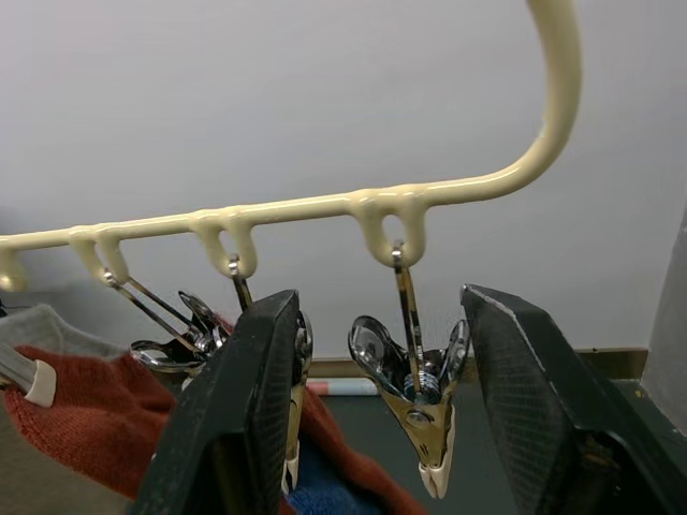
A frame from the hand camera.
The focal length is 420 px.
**How far is pixel <57, 422> from me, looking through this camera in m? Reply in plain English.**
Pixel <57, 422> sits about 0.12 metres away.

**From the viewpoint of this shot, is pixel <277, 471> under 0.2 metres away?**
yes

**Pixel <277, 475> is how far from the camera in m? Reply in plain English.**
Looks like 0.08 metres.

**Quick one: depth of pixel <61, 442> in m? Reply in plain English.**
Around 0.11 metres.

**Tell me if pixel <563, 409> is nearer to the camera than 0.048 metres.**
no

**What is the depth value of pixel <198, 395> in m? Reply in plain English.**
0.06 metres, roughly.

**What's the depth of pixel <54, 319> in this frame in m? Reply in plain English.**
Roughly 0.15 metres.

